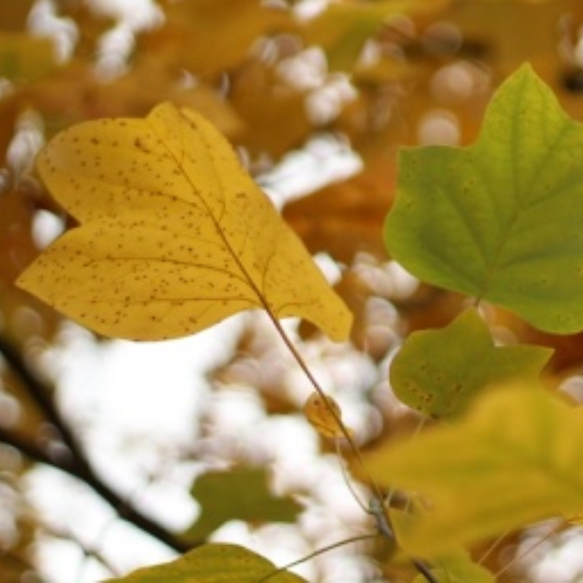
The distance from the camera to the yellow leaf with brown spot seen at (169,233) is 65.5 cm.
